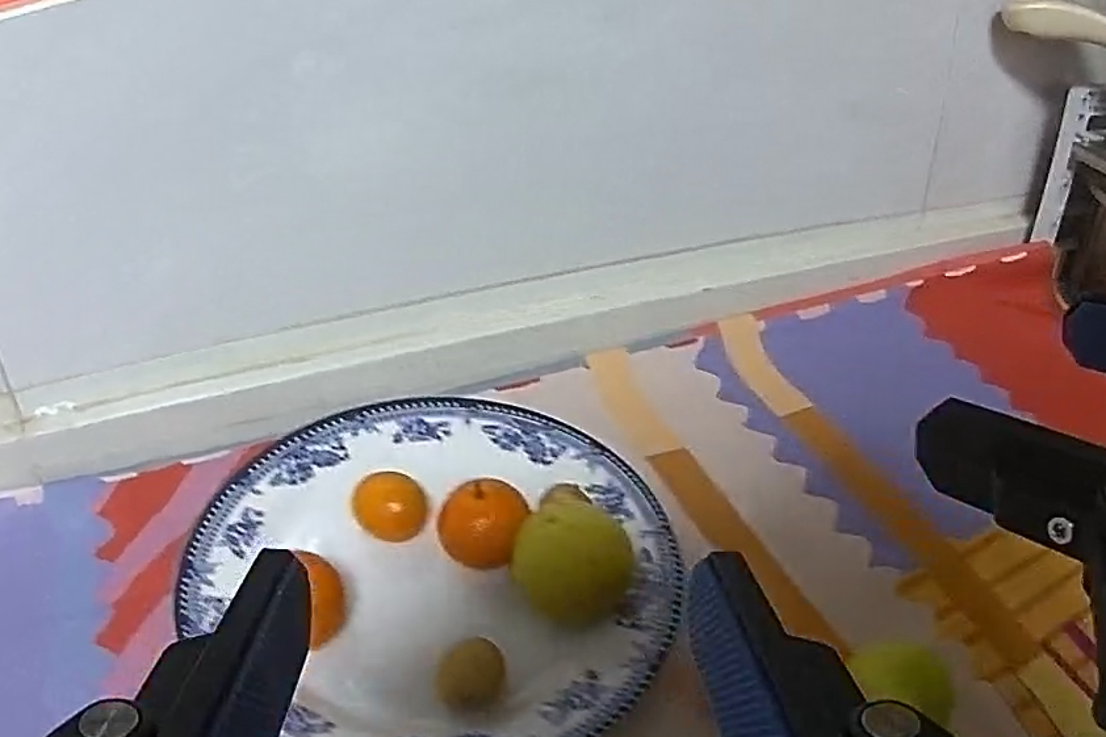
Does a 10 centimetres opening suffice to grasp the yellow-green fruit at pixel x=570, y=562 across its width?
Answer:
yes
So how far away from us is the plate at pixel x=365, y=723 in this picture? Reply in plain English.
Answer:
28 centimetres.
